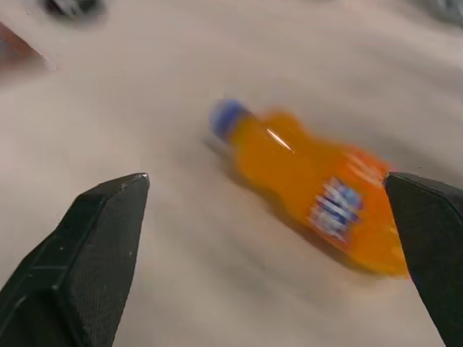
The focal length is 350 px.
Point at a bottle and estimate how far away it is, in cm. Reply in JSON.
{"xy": [325, 183], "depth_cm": 19.2}
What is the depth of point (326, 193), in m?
0.19
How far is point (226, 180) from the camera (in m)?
0.23
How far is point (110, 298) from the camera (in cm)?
7.2
